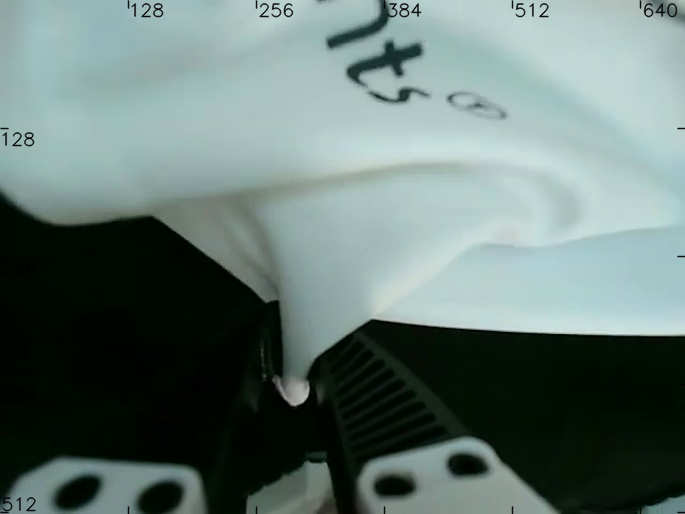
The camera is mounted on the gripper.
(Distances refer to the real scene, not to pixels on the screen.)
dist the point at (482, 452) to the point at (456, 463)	0.005 m
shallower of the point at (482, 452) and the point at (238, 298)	the point at (482, 452)
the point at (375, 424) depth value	0.103 m
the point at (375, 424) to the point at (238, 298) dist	0.073 m
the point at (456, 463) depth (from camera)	0.092 m
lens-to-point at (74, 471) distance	0.081 m
